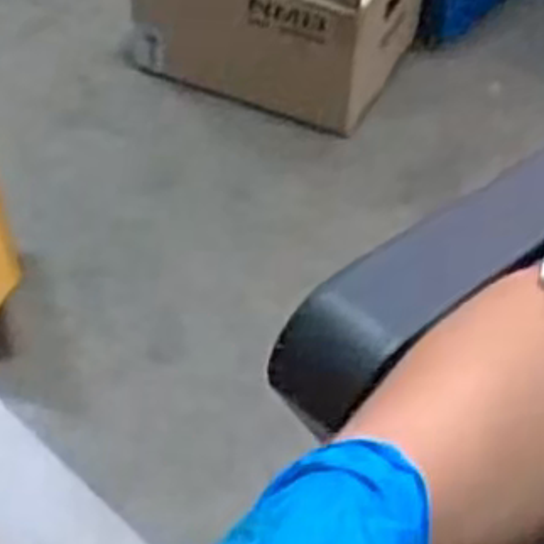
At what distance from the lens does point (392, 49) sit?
142.0cm

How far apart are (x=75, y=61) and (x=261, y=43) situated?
24.6 cm

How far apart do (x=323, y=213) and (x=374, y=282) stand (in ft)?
2.582

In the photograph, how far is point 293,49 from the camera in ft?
4.582

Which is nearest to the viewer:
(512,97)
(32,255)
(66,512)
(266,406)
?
(66,512)

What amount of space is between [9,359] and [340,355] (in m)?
0.721

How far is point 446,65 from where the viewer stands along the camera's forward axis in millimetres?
1452

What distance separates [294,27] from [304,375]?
0.867 meters

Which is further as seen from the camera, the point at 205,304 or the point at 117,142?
the point at 117,142

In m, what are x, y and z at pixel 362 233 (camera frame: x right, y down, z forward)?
(0.102, -0.043, 1.346)

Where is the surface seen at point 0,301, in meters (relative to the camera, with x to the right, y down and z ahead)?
(-0.297, 0.032, 1.260)

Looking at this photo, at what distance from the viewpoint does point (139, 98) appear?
4.851 feet

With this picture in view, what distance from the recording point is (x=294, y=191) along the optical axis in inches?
54.41

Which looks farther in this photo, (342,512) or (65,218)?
(65,218)

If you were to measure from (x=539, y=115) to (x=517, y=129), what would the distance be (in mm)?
40

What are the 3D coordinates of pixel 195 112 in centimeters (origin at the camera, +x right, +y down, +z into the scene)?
(-9.7, -20.0, 147.5)

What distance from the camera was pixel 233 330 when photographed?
49.69 inches

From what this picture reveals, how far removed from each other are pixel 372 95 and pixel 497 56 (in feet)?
0.516

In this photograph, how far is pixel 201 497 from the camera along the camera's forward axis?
43.28 inches

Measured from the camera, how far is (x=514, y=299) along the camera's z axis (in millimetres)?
407

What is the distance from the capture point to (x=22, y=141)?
4.618ft

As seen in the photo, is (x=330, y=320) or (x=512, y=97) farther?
(x=512, y=97)

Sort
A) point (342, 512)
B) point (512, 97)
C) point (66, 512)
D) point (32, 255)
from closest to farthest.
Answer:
point (342, 512) → point (66, 512) → point (32, 255) → point (512, 97)
